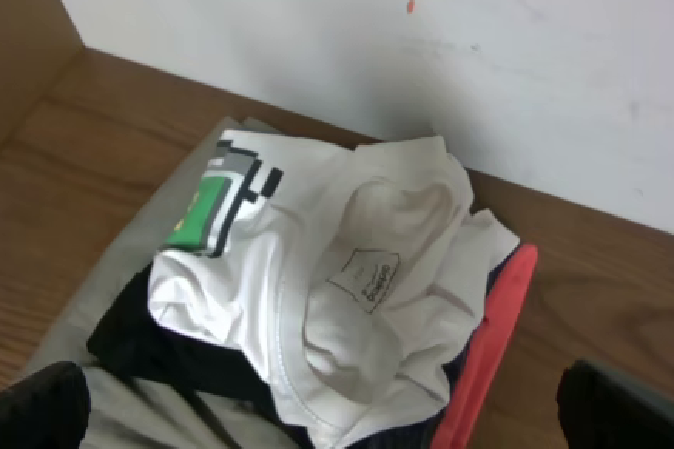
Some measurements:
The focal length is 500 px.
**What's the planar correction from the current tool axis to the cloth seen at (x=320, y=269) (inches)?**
left by 0.2; down by 4.5

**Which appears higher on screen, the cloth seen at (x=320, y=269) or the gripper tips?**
the cloth seen at (x=320, y=269)

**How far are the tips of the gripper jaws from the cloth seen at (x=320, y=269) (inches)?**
9.6

